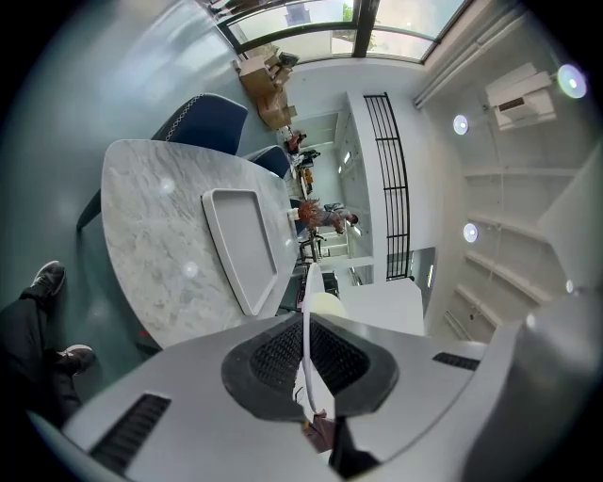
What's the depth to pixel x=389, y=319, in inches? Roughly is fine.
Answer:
About 115 in.
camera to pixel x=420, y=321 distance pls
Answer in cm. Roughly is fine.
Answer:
About 259 cm.
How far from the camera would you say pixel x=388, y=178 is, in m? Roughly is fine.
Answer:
About 3.58 m.
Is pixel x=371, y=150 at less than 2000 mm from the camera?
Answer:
No.
